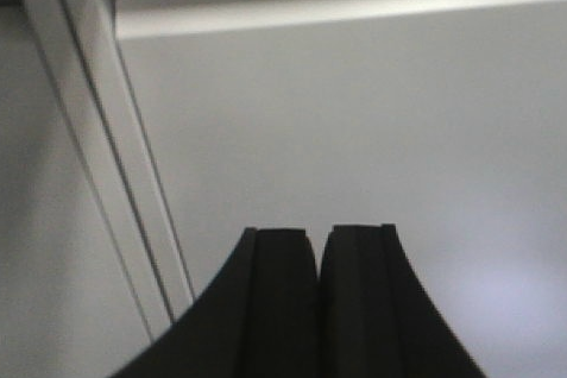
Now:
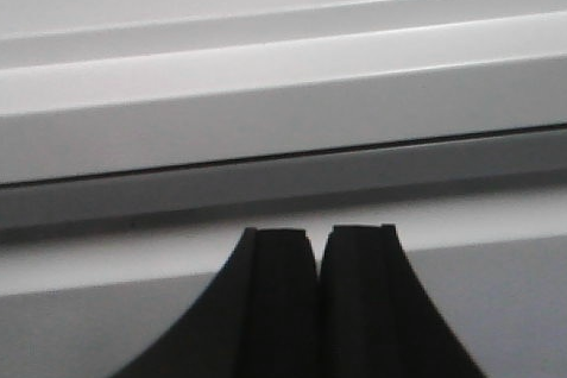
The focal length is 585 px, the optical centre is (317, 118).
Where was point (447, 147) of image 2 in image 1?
out of view
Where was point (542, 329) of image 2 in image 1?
[490, 76]
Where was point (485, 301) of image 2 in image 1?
[453, 51]
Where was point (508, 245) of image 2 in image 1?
[466, 8]
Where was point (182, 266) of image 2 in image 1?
[277, 18]
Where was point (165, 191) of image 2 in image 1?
out of view
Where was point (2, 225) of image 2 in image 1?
out of view
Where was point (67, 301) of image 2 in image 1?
[210, 38]
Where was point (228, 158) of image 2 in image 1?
out of view
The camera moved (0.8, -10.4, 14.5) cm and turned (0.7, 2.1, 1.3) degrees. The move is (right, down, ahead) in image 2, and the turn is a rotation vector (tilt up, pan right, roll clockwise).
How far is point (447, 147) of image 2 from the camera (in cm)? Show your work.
In image 1: out of view, so can't triangulate
Depth ≈ 17.9 cm
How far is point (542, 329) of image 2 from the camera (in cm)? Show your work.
In image 1: (490, 76)
Lens distortion: small
With the camera's turn undone = (490, 76) rotated by (-0.7, -2.1, -1.3) degrees = (466, 80)
Parallax in y = 80 − 329 = -249 px
Pixels from centre = 80 − 118 = -38 px
Depth = (focal length × move down − pixels from centre × move ahead) ÷ parallax = (585 × (-10.4) − (-38) × 14.5) ÷ (-249) = (-6084 − (-551)) ÷ (-249) = -5533 ÷ (-249) = 22.2 cm
